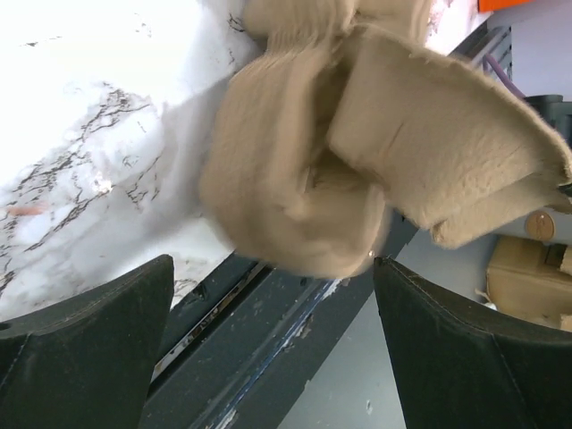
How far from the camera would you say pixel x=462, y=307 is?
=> around 9 cm
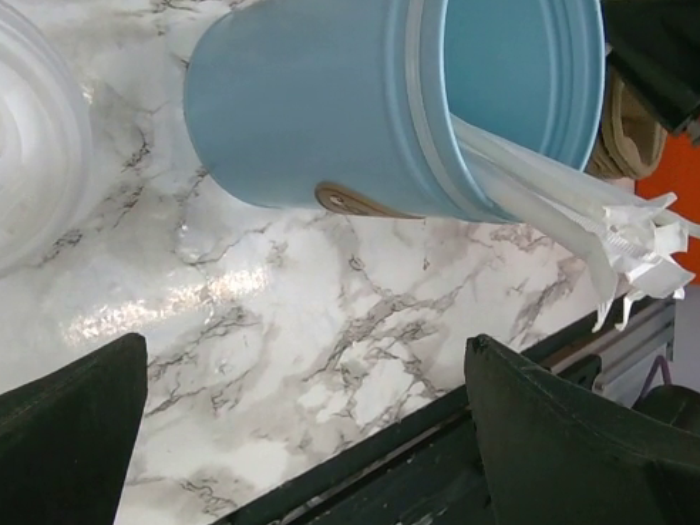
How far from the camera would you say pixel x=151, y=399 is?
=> around 27 cm
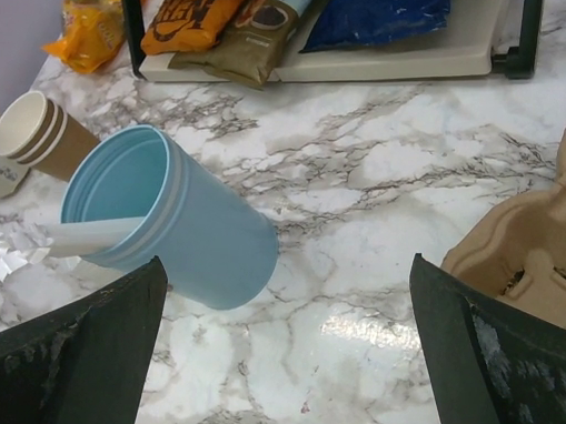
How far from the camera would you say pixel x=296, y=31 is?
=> around 49 cm
